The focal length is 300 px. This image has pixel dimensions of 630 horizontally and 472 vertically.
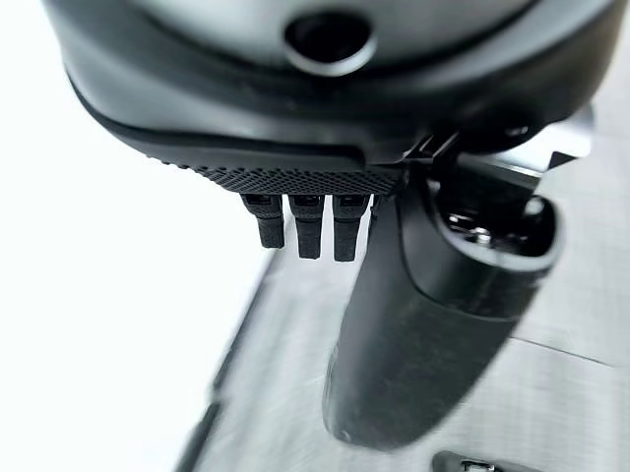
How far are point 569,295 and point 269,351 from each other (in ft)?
1.867

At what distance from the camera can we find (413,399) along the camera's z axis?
76 mm

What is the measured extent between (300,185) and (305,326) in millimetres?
576

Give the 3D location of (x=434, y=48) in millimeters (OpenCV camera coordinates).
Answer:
(15, -29, 44)

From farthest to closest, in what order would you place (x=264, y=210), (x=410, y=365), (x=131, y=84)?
(x=264, y=210), (x=410, y=365), (x=131, y=84)

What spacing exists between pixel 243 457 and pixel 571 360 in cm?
58.5

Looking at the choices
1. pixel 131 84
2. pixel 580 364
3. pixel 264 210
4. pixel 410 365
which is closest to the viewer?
pixel 131 84

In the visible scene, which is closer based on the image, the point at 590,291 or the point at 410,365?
the point at 410,365

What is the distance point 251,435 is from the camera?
0.531 meters

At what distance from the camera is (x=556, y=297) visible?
55.3 cm

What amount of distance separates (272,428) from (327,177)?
1.971 ft

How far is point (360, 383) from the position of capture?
0.083 metres

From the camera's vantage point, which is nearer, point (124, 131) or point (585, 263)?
point (124, 131)

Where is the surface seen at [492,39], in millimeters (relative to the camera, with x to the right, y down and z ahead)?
(23, -30, 42)

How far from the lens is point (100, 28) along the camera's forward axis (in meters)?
0.044

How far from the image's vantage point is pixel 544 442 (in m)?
0.472

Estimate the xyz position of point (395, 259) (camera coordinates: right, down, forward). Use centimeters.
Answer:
(1.4, 0.2, 6.3)

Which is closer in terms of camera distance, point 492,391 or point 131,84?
point 131,84

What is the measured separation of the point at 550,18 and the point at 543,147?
0.021 metres

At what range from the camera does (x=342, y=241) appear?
0.517 ft

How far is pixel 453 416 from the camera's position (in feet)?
1.667

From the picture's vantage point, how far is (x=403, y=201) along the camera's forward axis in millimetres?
61

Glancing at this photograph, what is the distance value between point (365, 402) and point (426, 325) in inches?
1.46
